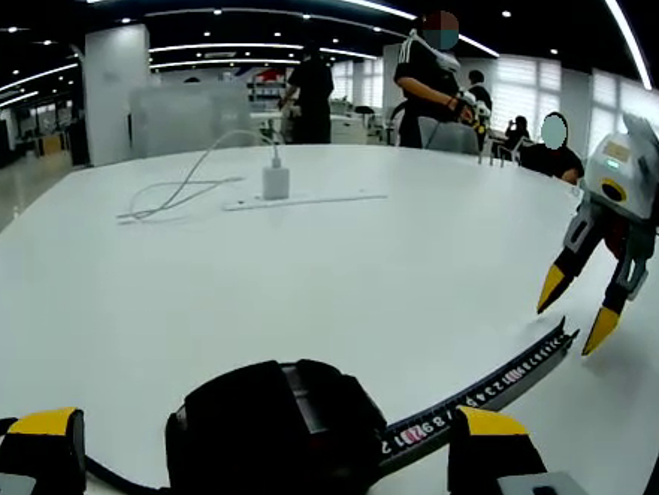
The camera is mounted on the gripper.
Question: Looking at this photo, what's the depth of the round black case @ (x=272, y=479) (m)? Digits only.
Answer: 0.076

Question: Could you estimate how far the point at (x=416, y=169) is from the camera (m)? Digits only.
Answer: 0.894

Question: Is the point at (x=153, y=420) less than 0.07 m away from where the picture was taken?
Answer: no

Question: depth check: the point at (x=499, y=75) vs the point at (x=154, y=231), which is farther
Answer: point at (x=499, y=75)

